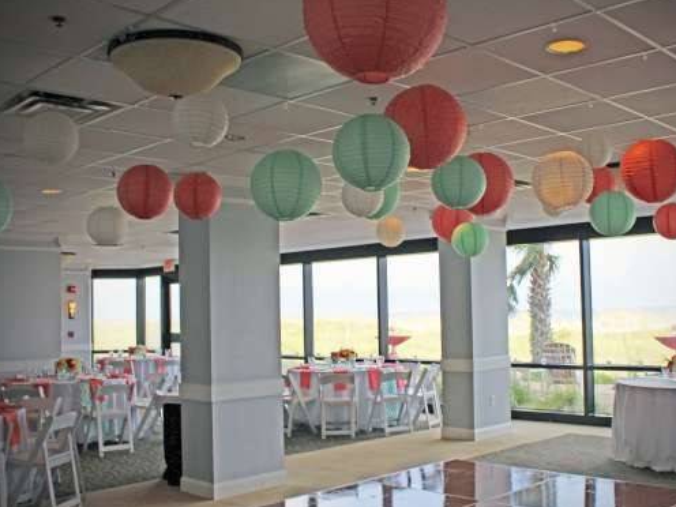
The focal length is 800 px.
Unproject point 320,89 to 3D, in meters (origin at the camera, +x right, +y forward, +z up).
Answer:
(-0.10, 4.77, 0.97)

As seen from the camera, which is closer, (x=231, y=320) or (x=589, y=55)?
(x=589, y=55)

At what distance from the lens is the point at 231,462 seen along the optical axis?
23.4 ft

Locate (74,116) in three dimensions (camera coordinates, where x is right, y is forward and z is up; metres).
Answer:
(-1.67, 5.22, 0.87)

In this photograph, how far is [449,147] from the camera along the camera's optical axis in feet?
11.4

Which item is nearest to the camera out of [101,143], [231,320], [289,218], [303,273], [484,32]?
[484,32]

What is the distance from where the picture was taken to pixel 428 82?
15.2 ft

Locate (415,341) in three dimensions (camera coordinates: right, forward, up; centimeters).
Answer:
(132, 1365, -150)

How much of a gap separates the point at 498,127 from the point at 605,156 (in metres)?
0.84

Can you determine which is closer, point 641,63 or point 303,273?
point 641,63

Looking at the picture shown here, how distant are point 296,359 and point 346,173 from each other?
12.3 metres

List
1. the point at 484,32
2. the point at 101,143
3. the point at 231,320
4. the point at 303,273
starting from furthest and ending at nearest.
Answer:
the point at 303,273
the point at 231,320
the point at 101,143
the point at 484,32

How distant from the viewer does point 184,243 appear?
750 centimetres

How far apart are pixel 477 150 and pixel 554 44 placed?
8.44 ft

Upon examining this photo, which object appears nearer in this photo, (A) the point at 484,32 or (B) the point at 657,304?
(A) the point at 484,32

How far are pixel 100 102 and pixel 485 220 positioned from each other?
608 centimetres

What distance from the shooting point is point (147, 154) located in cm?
648

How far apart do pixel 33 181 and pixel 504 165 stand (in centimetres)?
478

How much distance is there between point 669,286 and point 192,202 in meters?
7.80

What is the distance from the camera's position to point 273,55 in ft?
13.6

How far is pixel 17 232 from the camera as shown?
37.6 feet

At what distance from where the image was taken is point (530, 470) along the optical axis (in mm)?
6762

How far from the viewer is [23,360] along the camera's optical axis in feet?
38.6
